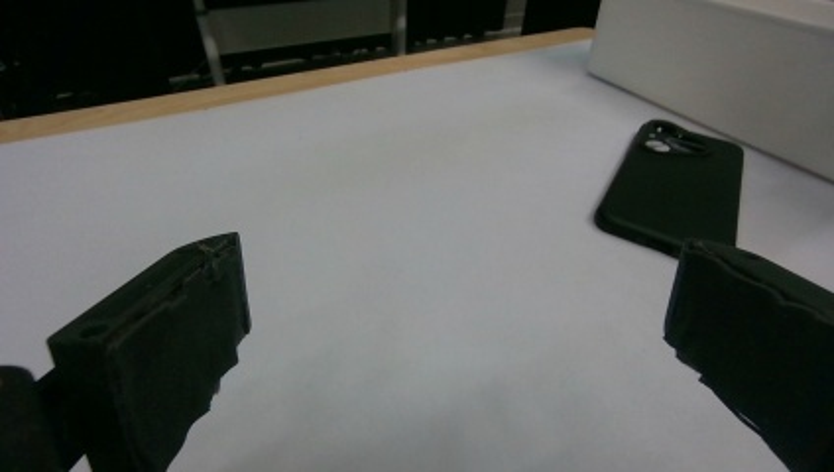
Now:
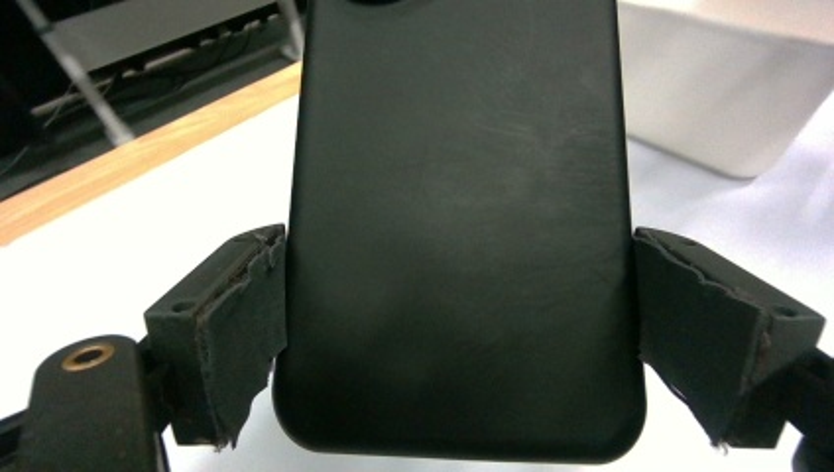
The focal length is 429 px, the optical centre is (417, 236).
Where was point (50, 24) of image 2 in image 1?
[206, 9]
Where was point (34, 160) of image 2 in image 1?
hidden
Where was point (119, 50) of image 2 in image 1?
[250, 42]
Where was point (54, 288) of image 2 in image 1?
[242, 138]
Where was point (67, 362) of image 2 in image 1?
on the gripper
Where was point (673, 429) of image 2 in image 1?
hidden
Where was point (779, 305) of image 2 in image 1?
on the gripper
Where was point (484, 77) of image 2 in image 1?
out of view
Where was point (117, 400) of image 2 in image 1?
on the gripper
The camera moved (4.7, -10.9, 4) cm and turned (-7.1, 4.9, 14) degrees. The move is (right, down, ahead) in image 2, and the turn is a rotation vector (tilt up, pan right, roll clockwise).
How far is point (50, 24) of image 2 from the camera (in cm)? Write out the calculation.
Match in image 1: (206, 9)
Lens distortion: small
Corrected for the turn = (206, 9) rotated by (7.1, -4.9, -14) degrees = (78, -7)
Shift in y = -7 - 24 = -31 px
Pixels from centre = -7 - 236 = -243 px
Depth = (focal length * move down - pixels from centre * move ahead) / shift = (429 * (-10.9) - (-243) * 4) / (-31) = (-4676.1 - (-972)) / (-31) = -3704.1 / (-31) = 119.5 cm
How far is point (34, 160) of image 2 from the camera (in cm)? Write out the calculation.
Match in image 1: hidden, so can't triangulate
Depth by eye ~ 147.3 cm
